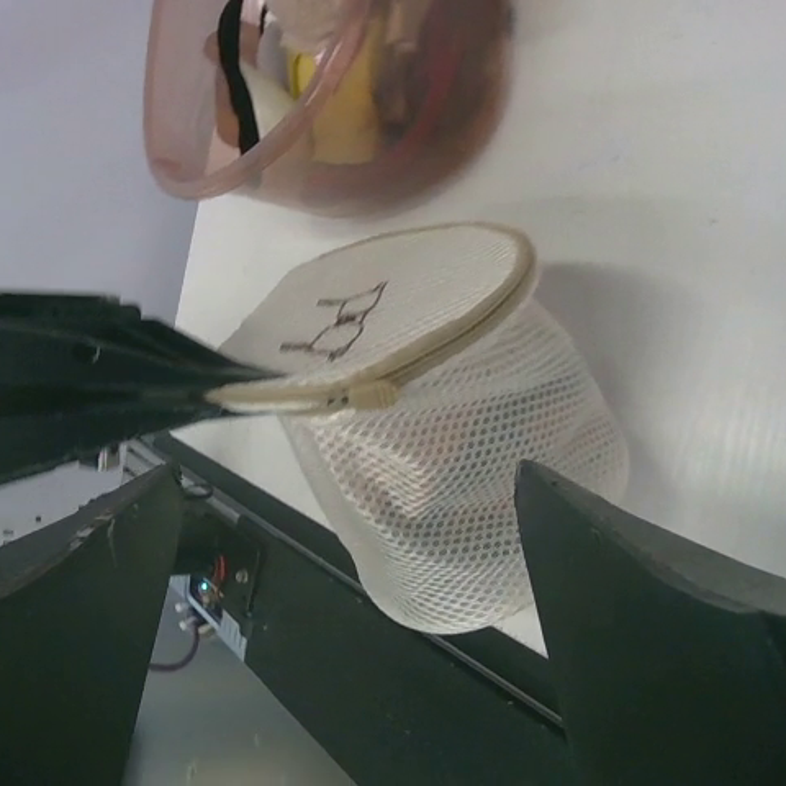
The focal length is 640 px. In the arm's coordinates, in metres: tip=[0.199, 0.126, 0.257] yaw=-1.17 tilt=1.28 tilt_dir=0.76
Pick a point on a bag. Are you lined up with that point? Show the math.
Bag: pixel (483, 475)
Where the gripper would land if lowered straight down: (740, 514)
Gap right in the image ≈ -0.051 m
Gap up in the image ≈ 0.014 m
Image right, in the arm's axes = (cos(yaw), sin(yaw)) = (cos(-1.17), sin(-1.17)) = (0.390, -0.921)
Image up, in the arm's axes = (-sin(yaw), cos(yaw)) = (0.921, 0.390)
Move = gap right × image right + gap up × image up = -0.051 × (0.390, -0.921) + 0.014 × (0.921, 0.390) = (-0.007, 0.052) m
New position = tip + move = (0.199, 0.126) + (-0.007, 0.052) = (0.192, 0.178) m
Length of the move = √((-0.007)² + 0.052²) = 0.052 m
Lined up (within 0.02 m)? 0.052 ≥ 0.02, so no
